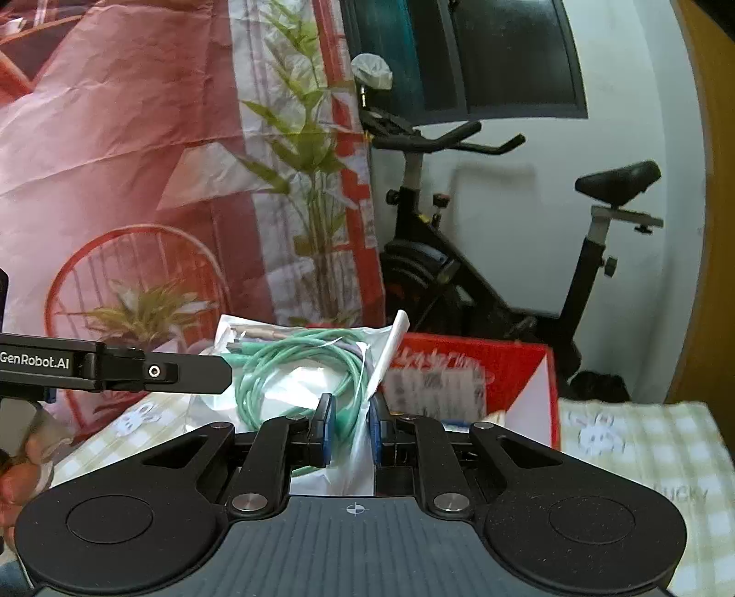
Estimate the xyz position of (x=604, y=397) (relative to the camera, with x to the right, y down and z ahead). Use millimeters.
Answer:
(869, 262, 921)

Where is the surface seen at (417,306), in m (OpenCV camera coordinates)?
(0.222, -0.050, 1.138)

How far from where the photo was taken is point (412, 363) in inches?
15.88

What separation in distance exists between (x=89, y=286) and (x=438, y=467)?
0.669 m

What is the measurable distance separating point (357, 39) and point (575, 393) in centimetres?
182.2

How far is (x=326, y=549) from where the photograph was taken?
0.147 ft

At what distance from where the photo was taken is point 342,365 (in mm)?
169

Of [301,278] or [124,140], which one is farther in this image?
[301,278]

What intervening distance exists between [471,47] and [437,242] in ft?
2.883

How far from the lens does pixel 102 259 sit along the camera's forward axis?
50.6 centimetres

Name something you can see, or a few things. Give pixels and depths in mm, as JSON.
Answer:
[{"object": "printed red backdrop", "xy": [115, 160], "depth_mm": 476}, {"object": "bag", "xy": [299, 381], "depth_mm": 175}, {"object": "red box", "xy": [528, 367], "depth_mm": 340}]

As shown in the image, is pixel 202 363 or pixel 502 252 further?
pixel 502 252

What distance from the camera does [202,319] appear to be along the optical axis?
0.697 m

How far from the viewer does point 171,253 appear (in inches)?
24.08

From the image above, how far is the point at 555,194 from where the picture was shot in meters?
0.940

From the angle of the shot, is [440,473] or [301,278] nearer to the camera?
[440,473]

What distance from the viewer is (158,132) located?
1.713ft

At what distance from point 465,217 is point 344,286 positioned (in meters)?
0.577
